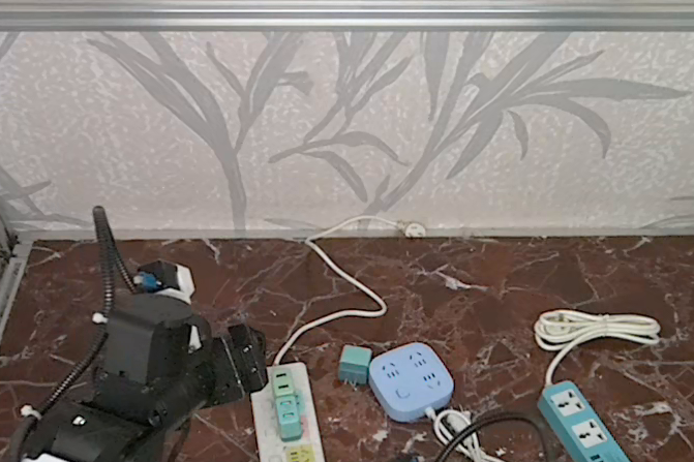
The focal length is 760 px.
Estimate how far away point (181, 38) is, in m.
1.02
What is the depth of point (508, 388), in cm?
106.5
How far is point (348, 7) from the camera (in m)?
0.98
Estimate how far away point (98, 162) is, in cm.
118.1
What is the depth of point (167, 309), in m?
0.62
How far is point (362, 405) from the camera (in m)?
1.05
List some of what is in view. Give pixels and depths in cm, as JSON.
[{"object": "coiled white teal-strip cable", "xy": [554, 328], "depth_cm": 110.1}]
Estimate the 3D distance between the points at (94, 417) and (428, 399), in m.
0.54
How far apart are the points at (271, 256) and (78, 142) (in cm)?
34.1
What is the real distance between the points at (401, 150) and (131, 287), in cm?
59.7
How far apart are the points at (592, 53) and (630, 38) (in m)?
0.05
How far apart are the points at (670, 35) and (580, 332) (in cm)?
42.0
